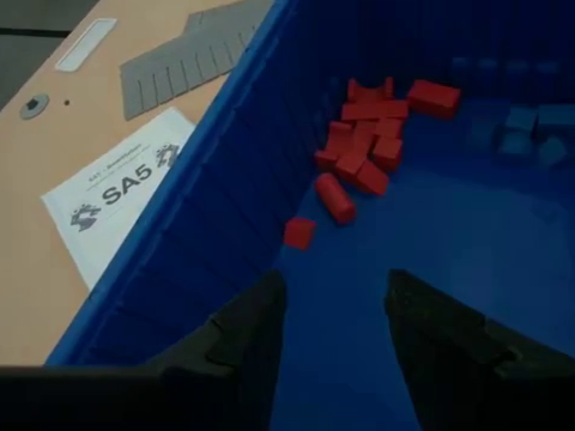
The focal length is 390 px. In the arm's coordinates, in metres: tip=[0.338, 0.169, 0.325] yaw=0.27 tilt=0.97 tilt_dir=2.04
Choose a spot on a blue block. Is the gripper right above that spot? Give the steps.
Blue block: pixel (554, 150)
Where the gripper would land: (405, 419)
Gap right in the picture ≈ 0.206 m
Gap up in the picture ≈ 0.263 m
Picture right, in the arm's axes = (cos(yaw), sin(yaw)) = (cos(0.27), sin(0.27)) = (0.964, 0.267)
Picture up, in the arm's axes = (-sin(yaw), cos(yaw)) = (-0.267, 0.964)
Move = gap right × picture right + gap up × picture up = 0.206 × (0.964, 0.267) + 0.263 × (-0.267, 0.964) = (0.128, 0.309) m
Target = tip + move = (0.338, 0.169) + (0.128, 0.309) = (0.466, 0.478) m
Length of the move = √(0.128² + 0.309²) = 0.334 m
Lined up (within 0.02 m)? 0.334 ≥ 0.02, so no
